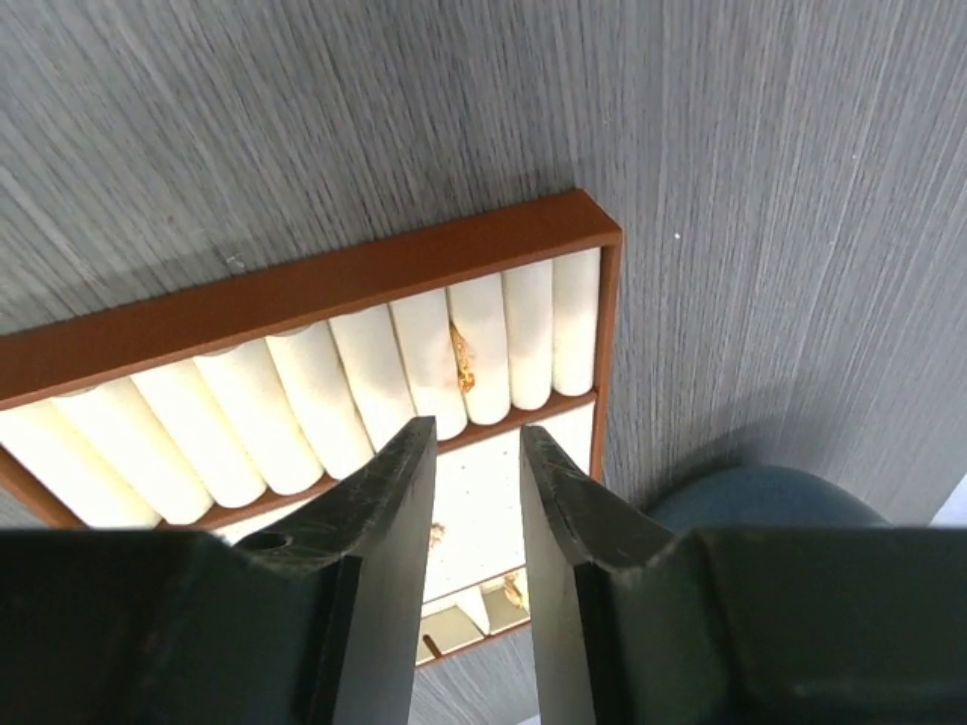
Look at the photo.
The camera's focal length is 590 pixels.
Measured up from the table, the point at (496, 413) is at 0.02 m.
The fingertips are 0.04 m off the table.
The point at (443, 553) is 0.02 m above the table.
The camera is 0.13 m above the table.
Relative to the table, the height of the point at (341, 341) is 0.02 m.
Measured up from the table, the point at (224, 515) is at 0.02 m.
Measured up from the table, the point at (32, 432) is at 0.02 m.
